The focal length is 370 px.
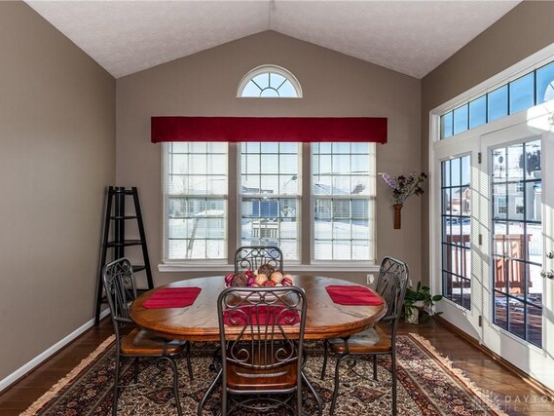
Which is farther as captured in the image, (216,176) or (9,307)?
(216,176)

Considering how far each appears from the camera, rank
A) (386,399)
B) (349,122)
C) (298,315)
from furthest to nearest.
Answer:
1. (349,122)
2. (386,399)
3. (298,315)

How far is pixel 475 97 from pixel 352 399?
287 centimetres

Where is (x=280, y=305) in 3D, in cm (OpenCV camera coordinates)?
(2, 54, 204)

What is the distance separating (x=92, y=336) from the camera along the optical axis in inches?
141

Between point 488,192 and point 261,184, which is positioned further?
point 261,184

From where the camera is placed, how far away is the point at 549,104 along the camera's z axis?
8.35 ft

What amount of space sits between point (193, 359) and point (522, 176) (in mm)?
2976

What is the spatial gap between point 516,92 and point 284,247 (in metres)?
2.76

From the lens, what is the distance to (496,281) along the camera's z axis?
317cm

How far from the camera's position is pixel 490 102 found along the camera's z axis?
10.8 ft

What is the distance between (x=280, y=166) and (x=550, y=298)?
2891 mm

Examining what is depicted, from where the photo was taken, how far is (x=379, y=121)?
442cm

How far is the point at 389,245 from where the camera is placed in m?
4.51

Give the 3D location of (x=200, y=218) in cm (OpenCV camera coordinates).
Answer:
(-94, 13, 449)

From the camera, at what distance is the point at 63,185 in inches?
131

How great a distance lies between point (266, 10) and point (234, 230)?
8.04 ft

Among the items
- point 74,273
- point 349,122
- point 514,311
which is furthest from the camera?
point 349,122

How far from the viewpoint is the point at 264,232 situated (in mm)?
4517

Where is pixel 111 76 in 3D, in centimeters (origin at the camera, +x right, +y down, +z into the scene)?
(-195, -155, 430)

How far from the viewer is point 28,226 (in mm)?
2829

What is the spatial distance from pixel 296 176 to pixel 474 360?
259 centimetres

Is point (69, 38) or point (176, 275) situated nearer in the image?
point (69, 38)
